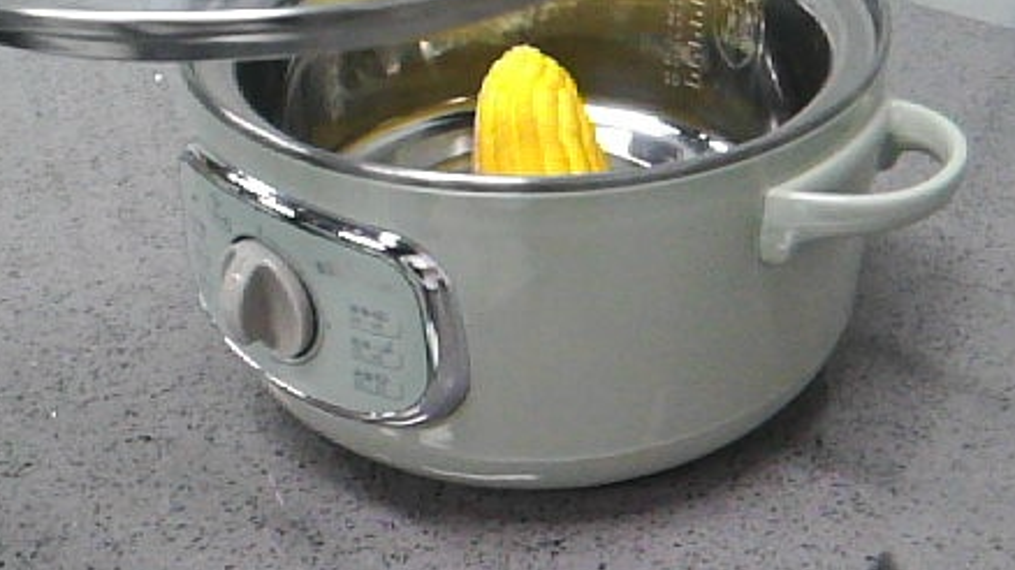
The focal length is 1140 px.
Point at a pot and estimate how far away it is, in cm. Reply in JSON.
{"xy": [568, 332], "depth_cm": 33.5}
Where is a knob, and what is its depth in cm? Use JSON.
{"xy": [265, 297], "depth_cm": 35.1}
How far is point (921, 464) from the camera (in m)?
0.414
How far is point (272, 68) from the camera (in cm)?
41.5
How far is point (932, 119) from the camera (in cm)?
35.3
